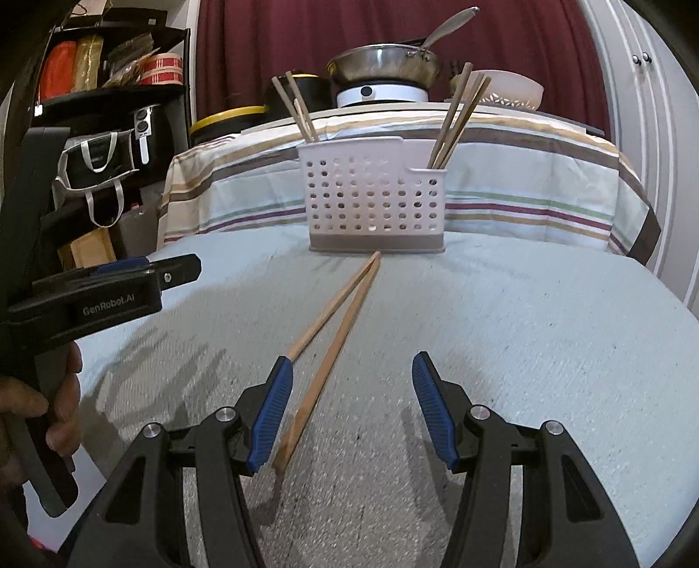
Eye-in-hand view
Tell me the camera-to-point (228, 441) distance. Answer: Around 6.6 centimetres.
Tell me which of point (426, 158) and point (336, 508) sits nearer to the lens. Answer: Point (336, 508).
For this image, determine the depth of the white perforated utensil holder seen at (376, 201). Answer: Around 30.8 centimetres.
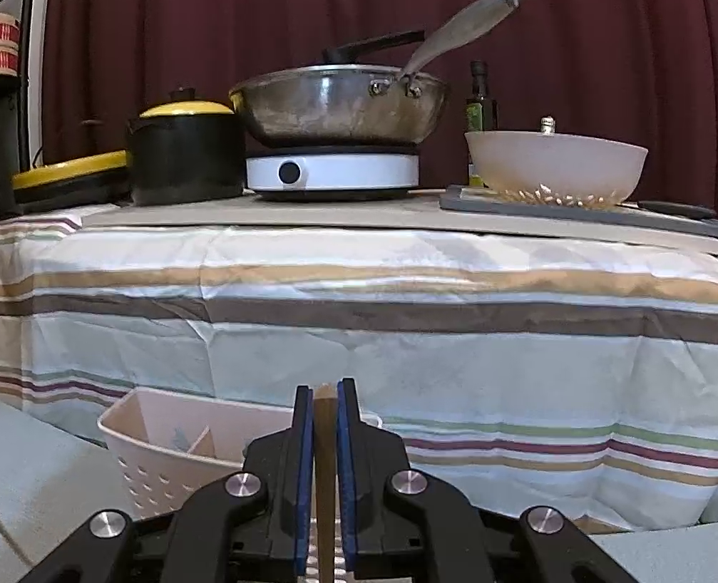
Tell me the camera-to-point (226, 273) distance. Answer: Around 44.5 centimetres.
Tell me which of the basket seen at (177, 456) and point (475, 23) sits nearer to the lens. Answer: The basket seen at (177, 456).
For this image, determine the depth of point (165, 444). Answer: Around 30.4 centimetres.
